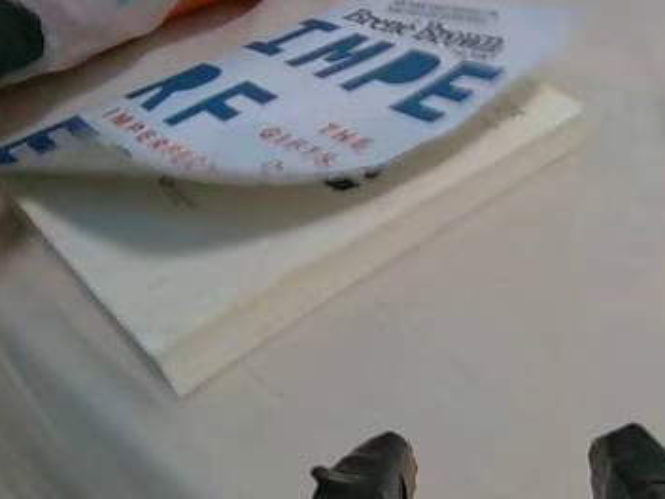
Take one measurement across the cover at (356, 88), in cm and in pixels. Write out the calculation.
Physical size ≈ 18.9 cm
Edge pixels: (65, 173), (564, 29)
Apparent size = √((564 − 65)² + (173 − 29)²) = 519 px
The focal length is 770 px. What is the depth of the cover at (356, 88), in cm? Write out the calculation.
Distance from the camera = focal length × physical size ÷ apparent size = 770 × 18.9 ÷ 519 = 28.0 cm
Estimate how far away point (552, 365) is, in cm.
22.5
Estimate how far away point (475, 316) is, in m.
0.238
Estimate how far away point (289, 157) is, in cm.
25.3
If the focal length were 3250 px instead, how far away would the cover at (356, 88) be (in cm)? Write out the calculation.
Distance from the camera = focal length × physical size ÷ apparent size = 3250 × 18.9 ÷ 519 = 118.4 cm
